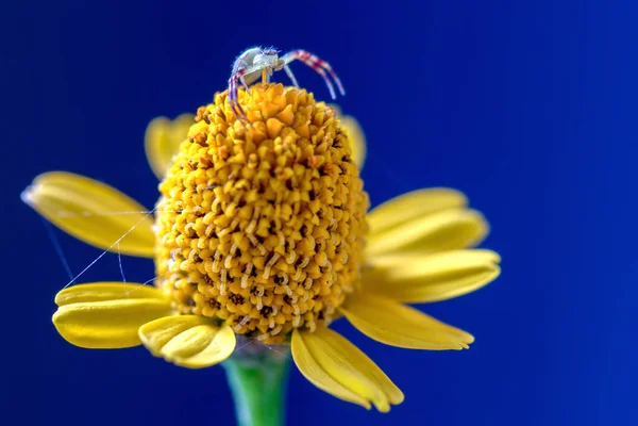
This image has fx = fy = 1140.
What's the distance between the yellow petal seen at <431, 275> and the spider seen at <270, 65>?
12 mm.

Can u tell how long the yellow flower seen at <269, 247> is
19 mm.

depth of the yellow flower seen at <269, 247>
44 mm.

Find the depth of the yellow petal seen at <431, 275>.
49 mm.

